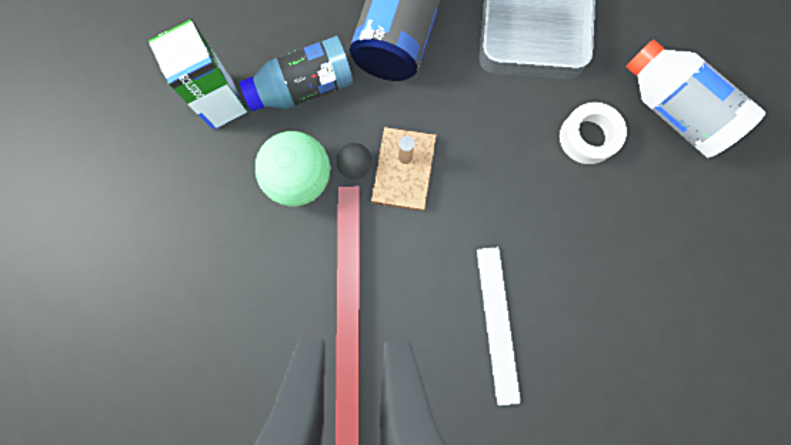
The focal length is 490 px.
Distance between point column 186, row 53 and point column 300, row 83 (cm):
10.1 centimetres
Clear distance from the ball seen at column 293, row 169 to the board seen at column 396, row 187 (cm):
4.3 centimetres
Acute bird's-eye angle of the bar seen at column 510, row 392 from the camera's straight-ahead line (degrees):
10 degrees
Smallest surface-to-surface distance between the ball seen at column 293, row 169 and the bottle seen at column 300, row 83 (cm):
3.2 centimetres
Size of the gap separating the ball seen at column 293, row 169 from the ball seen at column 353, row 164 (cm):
0.7 centimetres
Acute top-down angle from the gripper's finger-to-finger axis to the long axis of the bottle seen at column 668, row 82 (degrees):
45 degrees
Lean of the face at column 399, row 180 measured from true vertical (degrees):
90 degrees
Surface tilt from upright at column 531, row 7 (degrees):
90 degrees
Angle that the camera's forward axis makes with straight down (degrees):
10 degrees
